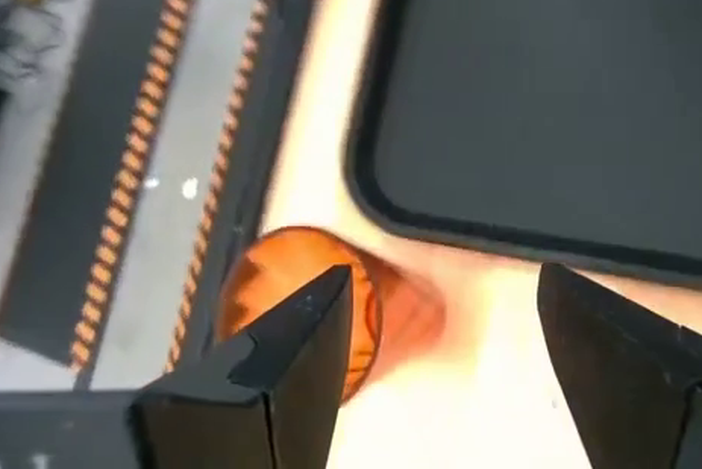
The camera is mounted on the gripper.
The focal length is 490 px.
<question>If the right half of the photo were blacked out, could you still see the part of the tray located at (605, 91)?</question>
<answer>no</answer>
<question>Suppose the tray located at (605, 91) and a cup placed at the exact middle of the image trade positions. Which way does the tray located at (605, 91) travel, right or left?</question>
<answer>left</answer>
